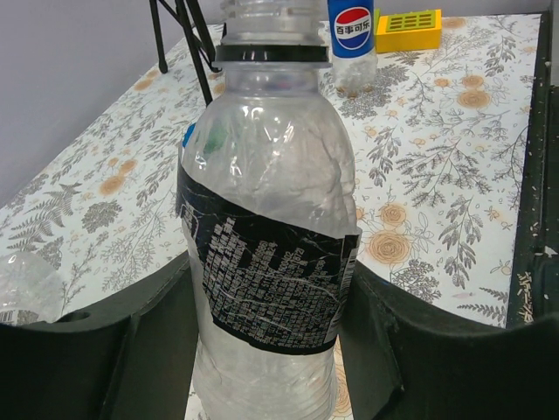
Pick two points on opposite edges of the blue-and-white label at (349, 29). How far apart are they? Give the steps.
Actual size ≈ 5.3 cm
Endpoints: (331, 29), (372, 29)
Apparent size = 372 − 331 = 41 px
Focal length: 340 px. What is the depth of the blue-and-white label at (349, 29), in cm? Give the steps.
Depth = focal length × actual size ÷ apparent size = 340 × 5.3 ÷ 41 = 44.0 cm
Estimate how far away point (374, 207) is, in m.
0.384
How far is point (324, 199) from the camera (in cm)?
8.9
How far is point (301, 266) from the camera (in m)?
0.090
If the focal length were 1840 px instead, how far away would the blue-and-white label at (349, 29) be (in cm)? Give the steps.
Depth = focal length × actual size ÷ apparent size = 1840 × 5.3 ÷ 41 = 237.9 cm
